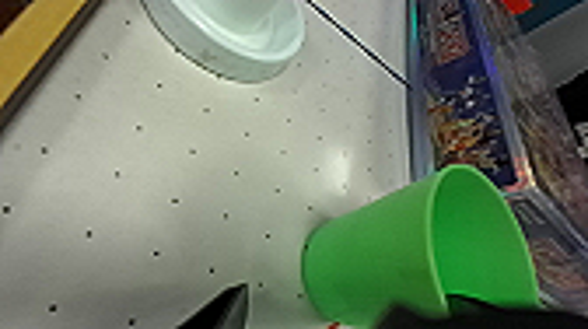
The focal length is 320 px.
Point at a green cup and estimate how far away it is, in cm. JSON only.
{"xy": [428, 246], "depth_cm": 10.4}
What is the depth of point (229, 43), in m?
0.168
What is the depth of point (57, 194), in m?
0.117
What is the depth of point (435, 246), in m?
0.174
